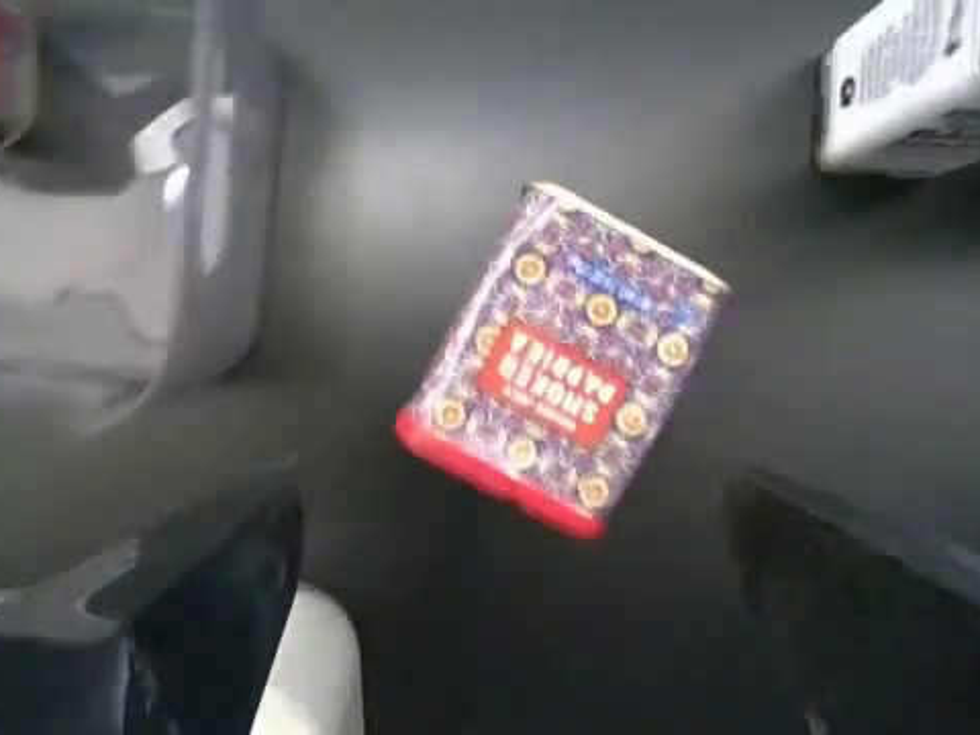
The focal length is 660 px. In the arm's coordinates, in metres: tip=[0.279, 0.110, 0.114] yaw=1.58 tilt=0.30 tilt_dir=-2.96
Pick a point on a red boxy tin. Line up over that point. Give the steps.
Red boxy tin: at (566, 358)
Where the gripper would land: (503, 421)
Error right in the picture ≈ 0.017 m
Error up in the picture ≈ 0.018 m
Picture right, in the arm's axes = (cos(yaw), sin(yaw)) = (cos(1.58), sin(1.58)) = (-0.009, 1.000)
Picture up, in the arm's axes = (-sin(yaw), cos(yaw)) = (-1.000, -0.009)
Move = error right × picture right + error up × picture up = 0.017 × (-0.009, 1.000) + 0.018 × (-1.000, -0.009) = (-0.018, 0.017) m
New position = tip + move = (0.279, 0.110) + (-0.018, 0.017) = (0.261, 0.127) m
Distance to move = √((-0.018)² + 0.017²) = 0.025 m
Lined up already (within 0.02 m)? 0.025 ≥ 0.02, so no
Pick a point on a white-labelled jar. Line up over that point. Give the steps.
White-labelled jar: at (946, 74)
Where the gripper would land: (503, 421)
Error right in the picture ≈ 0.108 m
Error up in the picture ≈ 0.089 m
Picture right, in the arm's axes = (cos(yaw), sin(yaw)) = (cos(1.58), sin(1.58)) = (-0.009, 1.000)
Picture up, in the arm's axes = (-sin(yaw), cos(yaw)) = (-1.000, -0.009)
Move = error right × picture right + error up × picture up = 0.108 × (-0.009, 1.000) + 0.089 × (-1.000, -0.009) = (-0.090, 0.107) m
New position = tip + move = (0.279, 0.110) + (-0.090, 0.107) = (0.189, 0.217) m
Distance to move = √((-0.090)² + 0.107²) = 0.140 m
Lined up already (within 0.02 m)? 0.140 ≥ 0.02, so no
